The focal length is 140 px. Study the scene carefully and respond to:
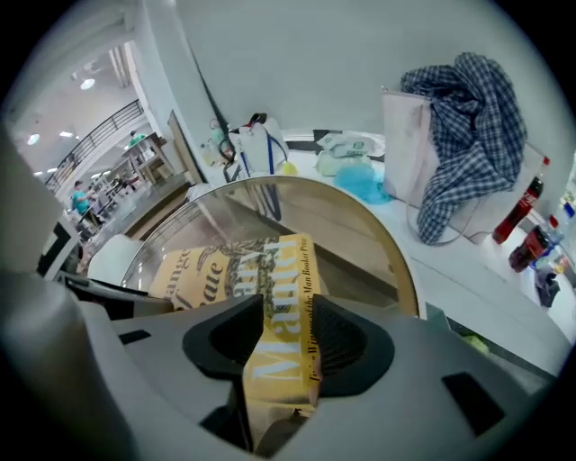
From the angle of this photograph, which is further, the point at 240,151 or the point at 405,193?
the point at 240,151

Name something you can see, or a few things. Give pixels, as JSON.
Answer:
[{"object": "book", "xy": [283, 297]}]

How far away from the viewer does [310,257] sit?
0.143 meters

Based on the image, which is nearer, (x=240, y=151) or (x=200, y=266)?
(x=200, y=266)

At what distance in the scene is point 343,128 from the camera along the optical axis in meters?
0.379

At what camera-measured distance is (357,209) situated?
226 millimetres

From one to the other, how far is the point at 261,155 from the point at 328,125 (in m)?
0.278

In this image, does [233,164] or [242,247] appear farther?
[233,164]

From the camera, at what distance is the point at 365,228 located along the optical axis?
8.25 inches

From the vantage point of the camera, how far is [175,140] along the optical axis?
4.401 feet

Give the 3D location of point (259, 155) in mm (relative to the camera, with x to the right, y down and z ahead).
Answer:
(-102, -295, 492)

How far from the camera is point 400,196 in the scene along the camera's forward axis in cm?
26.7

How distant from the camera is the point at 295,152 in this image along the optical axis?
64.0cm

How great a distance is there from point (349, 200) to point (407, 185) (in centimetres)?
15.9

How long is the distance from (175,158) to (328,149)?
232.9 centimetres

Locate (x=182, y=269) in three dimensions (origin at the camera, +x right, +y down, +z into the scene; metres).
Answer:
(-0.139, 0.053, 0.153)

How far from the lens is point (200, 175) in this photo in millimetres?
1285

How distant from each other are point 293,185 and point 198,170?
1.425 meters
